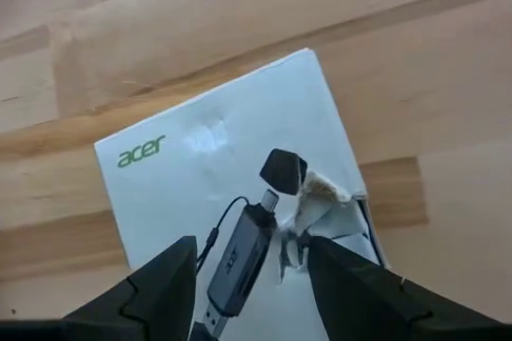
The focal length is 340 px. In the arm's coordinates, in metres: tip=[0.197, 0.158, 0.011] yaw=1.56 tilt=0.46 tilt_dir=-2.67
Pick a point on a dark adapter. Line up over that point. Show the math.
Dark adapter: pixel (236, 257)
Spot straight below the gripper: (260, 245)
Offset right in the image ≈ -0.009 m
Offset up in the image ≈ -0.005 m
Image right, in the arm's axes = (cos(yaw), sin(yaw)) = (cos(1.56), sin(1.56)) = (0.011, 1.000)
Image up, in the arm's axes = (-sin(yaw), cos(yaw)) = (-1.000, 0.011)
Move = offset right · image right + offset up · image up = -0.009 · (0.011, 1.000) + (-0.005) · (-1.000, 0.011) = (0.005, -0.009) m
Target = tip + move = (0.197, 0.158) + (0.005, -0.009) = (0.202, 0.149) m
Length of the move = √(0.005² + (-0.009)²) = 0.010 m
Lined up to begin with (within 0.02 m)? 0.010 < 0.02, so yes
